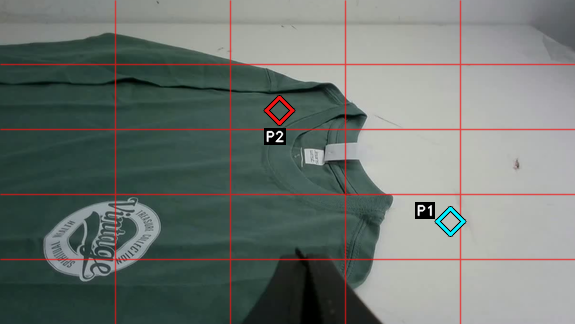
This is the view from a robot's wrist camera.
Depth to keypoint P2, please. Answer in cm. 49.4cm
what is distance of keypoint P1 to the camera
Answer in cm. 35.4cm
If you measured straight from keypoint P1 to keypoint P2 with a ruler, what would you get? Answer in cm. 22.6cm
